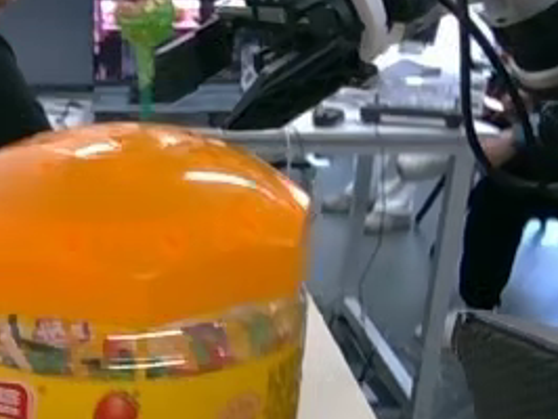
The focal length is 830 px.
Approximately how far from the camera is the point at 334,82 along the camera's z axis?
440 mm

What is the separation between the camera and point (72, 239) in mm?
239

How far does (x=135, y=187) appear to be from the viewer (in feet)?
0.818

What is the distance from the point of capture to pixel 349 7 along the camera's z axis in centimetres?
42.6

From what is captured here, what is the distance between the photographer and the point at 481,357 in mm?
104

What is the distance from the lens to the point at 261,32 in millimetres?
434

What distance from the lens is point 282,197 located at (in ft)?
0.863

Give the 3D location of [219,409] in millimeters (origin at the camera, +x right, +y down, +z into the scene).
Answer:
(-18, 59, 244)

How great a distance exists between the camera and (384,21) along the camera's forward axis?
43.8 cm

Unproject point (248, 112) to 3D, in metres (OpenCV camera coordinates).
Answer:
(-0.017, -0.050, 0.432)

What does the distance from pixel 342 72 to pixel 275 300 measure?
0.208 metres

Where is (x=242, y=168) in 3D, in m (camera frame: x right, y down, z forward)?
(-0.013, -0.013, 0.269)

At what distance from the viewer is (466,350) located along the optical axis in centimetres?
10.9
